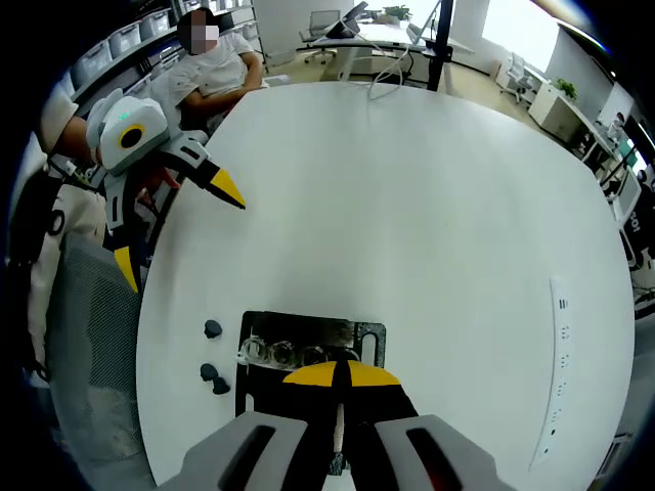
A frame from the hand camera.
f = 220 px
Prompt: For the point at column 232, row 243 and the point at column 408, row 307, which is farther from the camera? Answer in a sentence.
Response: The point at column 232, row 243 sits farther back.

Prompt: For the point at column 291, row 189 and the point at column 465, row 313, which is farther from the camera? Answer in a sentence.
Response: The point at column 291, row 189 sits farther back.

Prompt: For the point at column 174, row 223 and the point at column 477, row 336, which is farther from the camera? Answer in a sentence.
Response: The point at column 174, row 223 sits farther back.

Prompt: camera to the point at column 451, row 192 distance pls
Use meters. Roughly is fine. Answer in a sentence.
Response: It's about 0.25 m away.

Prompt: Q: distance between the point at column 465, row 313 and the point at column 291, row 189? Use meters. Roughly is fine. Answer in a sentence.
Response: They're about 0.25 m apart.

